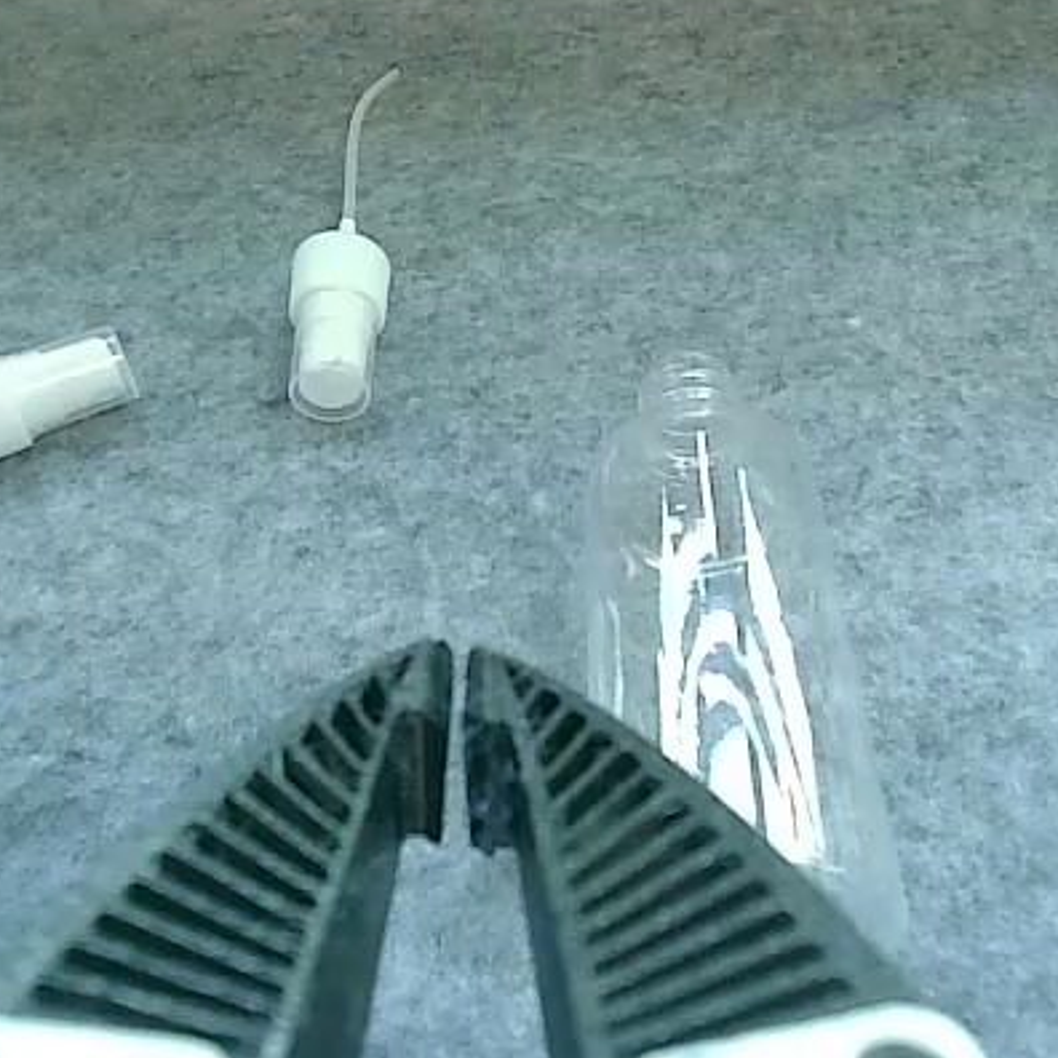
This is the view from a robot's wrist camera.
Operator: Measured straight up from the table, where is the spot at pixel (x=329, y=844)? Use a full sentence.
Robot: Relative to the table, the height of the spot at pixel (x=329, y=844) is 9.8 centimeters.
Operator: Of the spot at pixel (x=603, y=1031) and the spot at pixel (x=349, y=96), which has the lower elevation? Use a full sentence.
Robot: Of the spot at pixel (x=603, y=1031) and the spot at pixel (x=349, y=96), the spot at pixel (x=349, y=96) is lower.
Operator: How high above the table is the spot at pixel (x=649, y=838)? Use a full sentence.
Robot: Relative to the table, the height of the spot at pixel (x=649, y=838) is 9.4 centimeters.
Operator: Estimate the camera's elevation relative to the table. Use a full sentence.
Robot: The lens's height over the table is 18.5 centimeters.
